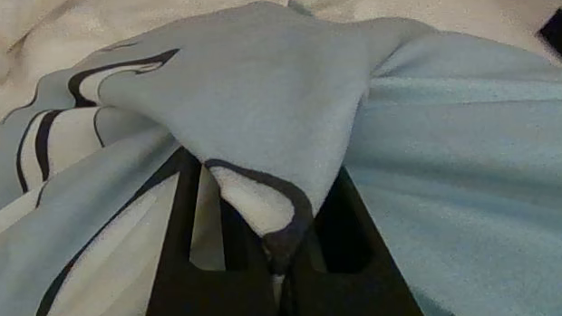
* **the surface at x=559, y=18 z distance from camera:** 1347 millimeters
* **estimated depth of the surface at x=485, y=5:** 1180 millimeters
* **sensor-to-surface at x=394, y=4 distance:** 1123 millimeters
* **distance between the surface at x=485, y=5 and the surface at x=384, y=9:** 218 millimeters
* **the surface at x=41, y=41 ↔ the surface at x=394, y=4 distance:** 674 millimeters
